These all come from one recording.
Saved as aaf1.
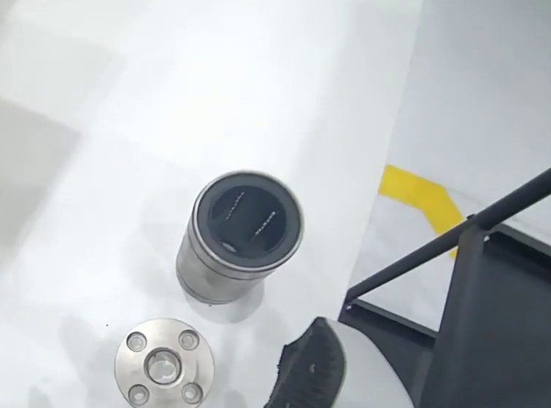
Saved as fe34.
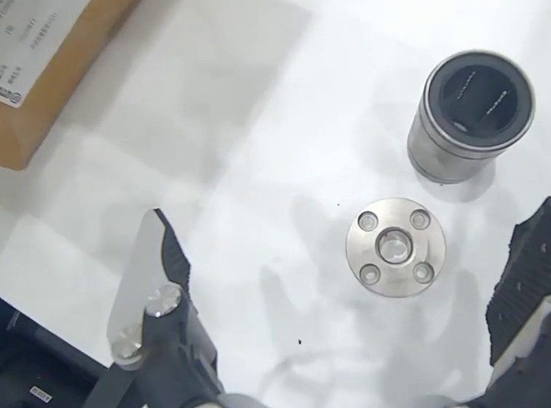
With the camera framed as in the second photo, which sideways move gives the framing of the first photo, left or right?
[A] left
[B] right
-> B
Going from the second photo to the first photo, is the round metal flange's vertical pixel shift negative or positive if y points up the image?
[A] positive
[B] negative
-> B
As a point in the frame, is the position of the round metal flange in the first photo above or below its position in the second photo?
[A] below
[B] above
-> A
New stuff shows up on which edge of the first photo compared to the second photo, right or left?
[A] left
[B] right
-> B
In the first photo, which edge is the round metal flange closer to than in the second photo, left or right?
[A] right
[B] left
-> B
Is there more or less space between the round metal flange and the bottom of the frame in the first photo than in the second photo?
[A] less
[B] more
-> A
